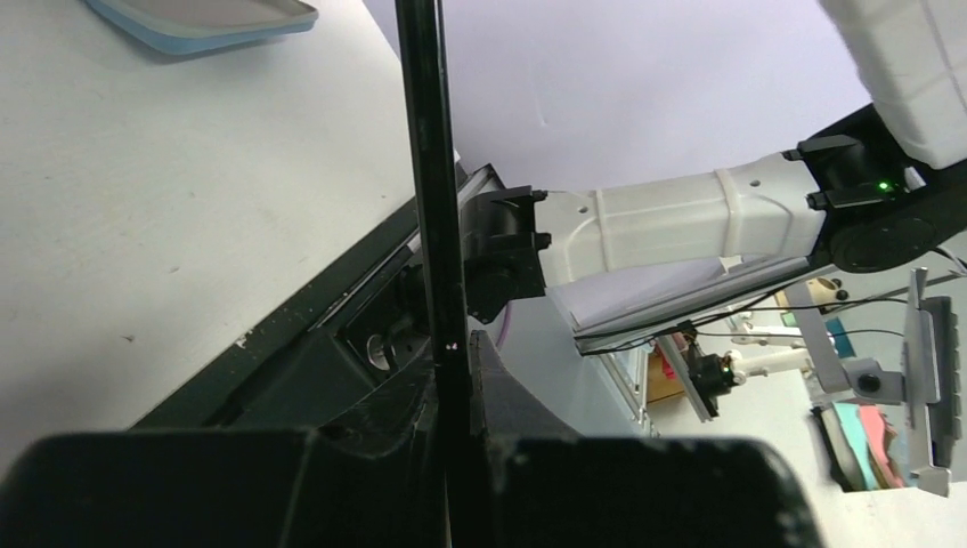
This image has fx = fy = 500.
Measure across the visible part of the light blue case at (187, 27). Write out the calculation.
Real size ≈ 15.4 cm
Edges: (120, 27), (311, 27)
Size in pixels = 311 - 120 = 191 px
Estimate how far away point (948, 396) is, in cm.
40.3
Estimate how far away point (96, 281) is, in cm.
26.3
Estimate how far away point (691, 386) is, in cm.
127.4
